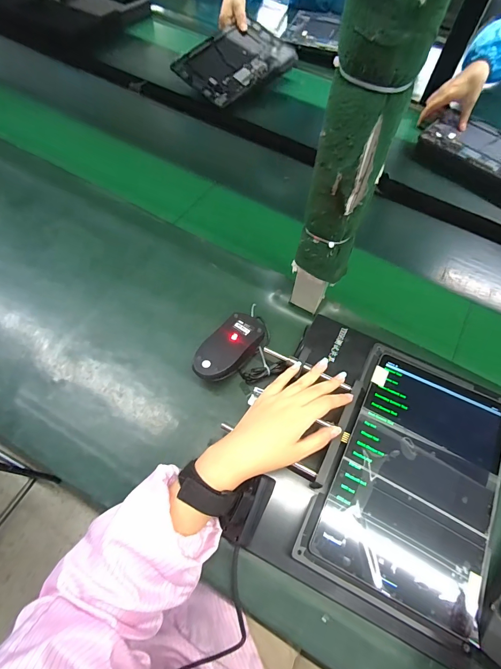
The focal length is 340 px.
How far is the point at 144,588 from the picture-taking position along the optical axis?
0.296 m

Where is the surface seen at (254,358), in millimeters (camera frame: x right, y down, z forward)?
(6, 35, 471)

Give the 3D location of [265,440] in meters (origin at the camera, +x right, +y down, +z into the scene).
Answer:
(0.015, 0.109, 0.337)

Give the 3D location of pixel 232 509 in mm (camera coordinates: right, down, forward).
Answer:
(-18, 172, 322)

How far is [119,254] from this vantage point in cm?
54.6

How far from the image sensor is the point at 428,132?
74.6 cm

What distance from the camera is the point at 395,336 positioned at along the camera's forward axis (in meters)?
0.492

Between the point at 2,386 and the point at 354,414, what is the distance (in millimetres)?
454

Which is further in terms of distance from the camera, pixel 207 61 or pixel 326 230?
pixel 207 61

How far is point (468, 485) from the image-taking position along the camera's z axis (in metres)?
0.356

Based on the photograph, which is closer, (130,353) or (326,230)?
(326,230)

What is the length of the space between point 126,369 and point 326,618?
14.67 inches

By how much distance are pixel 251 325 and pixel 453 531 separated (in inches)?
13.07

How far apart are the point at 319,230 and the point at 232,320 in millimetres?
170

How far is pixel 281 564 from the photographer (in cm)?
34.4

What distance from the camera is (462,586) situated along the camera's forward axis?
31.3 cm

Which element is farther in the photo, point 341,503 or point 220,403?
point 220,403

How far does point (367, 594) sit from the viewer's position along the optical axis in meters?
0.317

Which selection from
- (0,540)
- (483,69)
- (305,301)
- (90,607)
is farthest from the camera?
(0,540)

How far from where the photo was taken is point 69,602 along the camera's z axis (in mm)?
294

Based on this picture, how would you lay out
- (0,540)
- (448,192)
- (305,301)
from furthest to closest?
(0,540) → (448,192) → (305,301)

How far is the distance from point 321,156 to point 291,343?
0.269 metres

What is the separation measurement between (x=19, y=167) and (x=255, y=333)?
0.610 metres
